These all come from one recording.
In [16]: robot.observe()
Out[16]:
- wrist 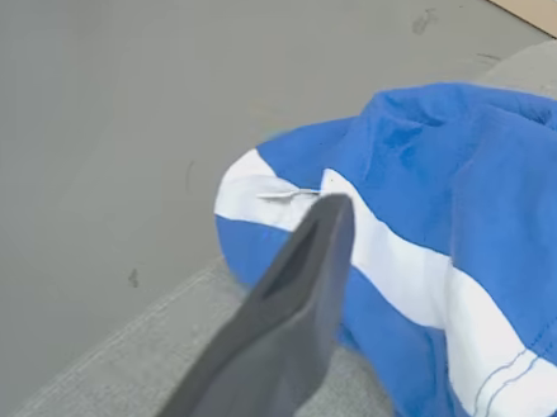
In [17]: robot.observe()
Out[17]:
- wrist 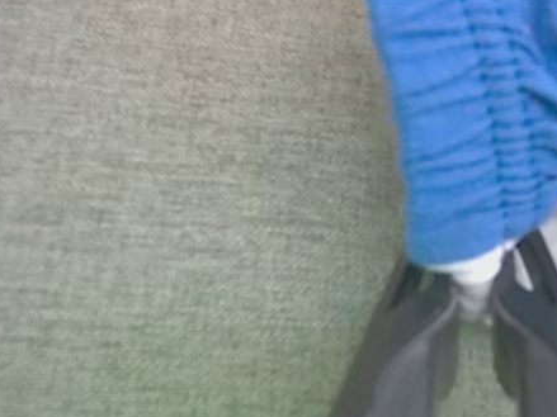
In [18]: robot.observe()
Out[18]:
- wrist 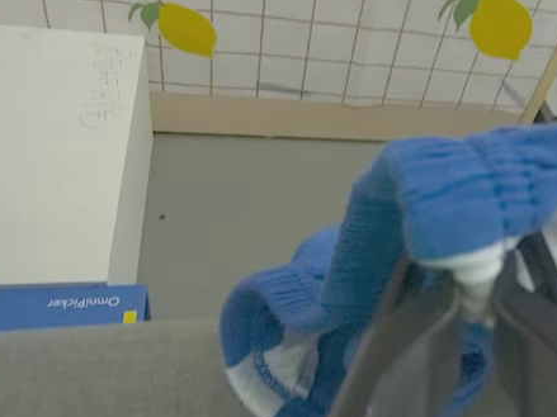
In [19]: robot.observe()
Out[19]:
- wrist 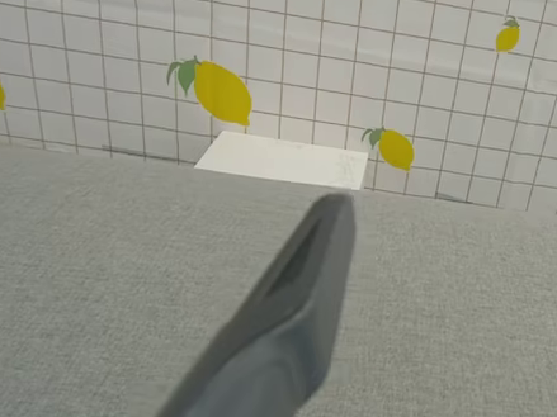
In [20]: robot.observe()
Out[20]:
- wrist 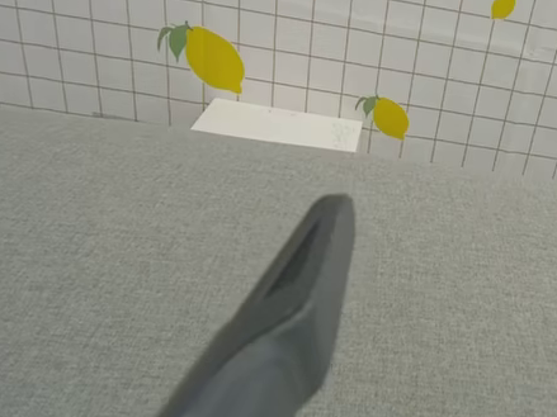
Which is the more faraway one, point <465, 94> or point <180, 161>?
point <465, 94>
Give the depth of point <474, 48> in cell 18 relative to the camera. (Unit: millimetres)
677
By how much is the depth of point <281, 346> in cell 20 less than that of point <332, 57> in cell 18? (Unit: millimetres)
608
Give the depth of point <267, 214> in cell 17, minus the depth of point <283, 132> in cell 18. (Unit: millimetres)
-674
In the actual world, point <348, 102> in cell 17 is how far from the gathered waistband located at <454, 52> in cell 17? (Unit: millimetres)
34
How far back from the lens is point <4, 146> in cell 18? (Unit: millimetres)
573
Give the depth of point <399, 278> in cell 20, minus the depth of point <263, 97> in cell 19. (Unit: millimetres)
-623
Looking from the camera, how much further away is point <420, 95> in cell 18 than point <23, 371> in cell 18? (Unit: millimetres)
493
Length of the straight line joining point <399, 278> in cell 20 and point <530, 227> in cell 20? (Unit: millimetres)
101
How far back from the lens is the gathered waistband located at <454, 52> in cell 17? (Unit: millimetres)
78
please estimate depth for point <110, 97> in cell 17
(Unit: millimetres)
112
